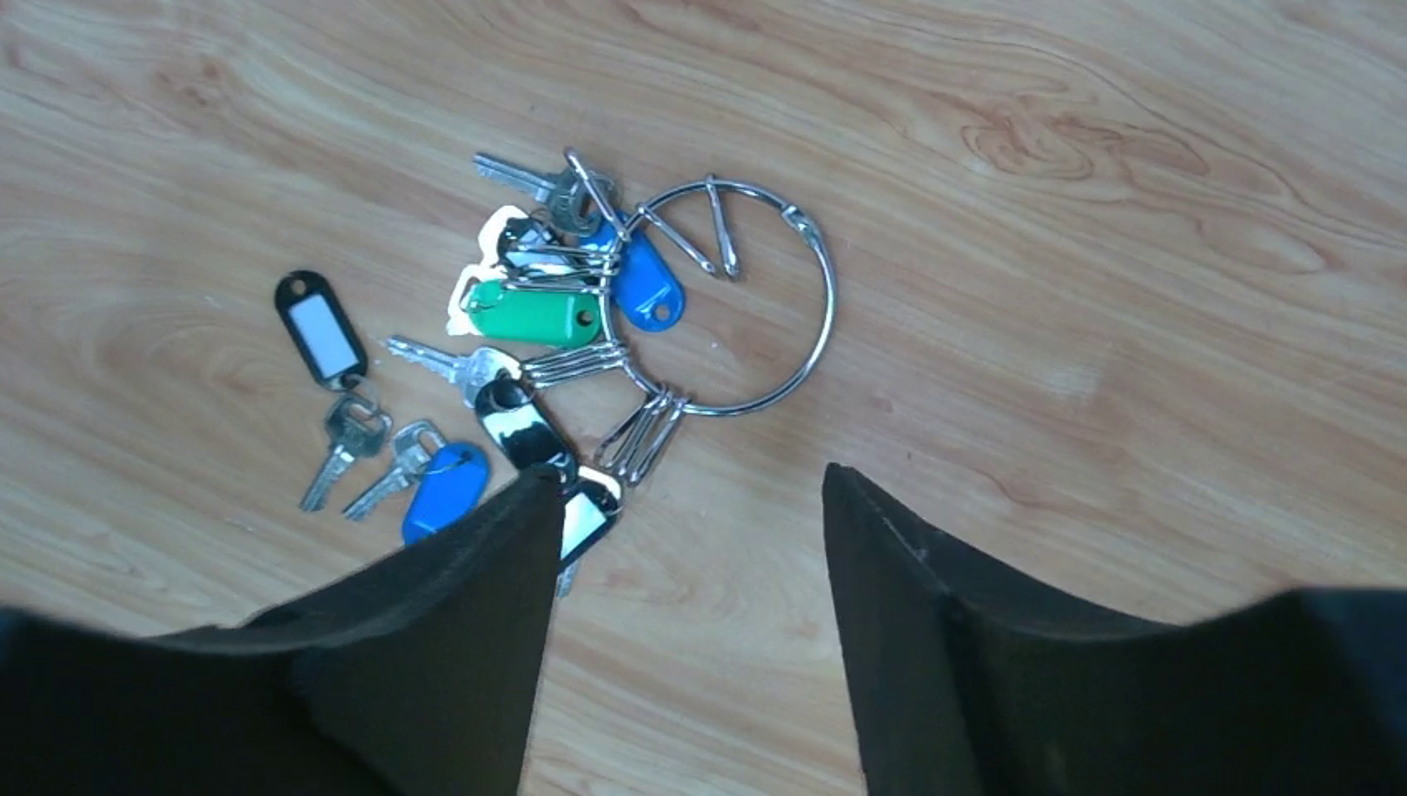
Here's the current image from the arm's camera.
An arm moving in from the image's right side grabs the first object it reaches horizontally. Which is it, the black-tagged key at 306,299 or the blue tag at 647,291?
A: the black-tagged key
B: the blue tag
B

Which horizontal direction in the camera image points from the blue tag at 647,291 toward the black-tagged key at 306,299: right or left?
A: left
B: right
A

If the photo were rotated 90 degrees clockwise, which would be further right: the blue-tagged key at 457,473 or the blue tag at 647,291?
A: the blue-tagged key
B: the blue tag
B

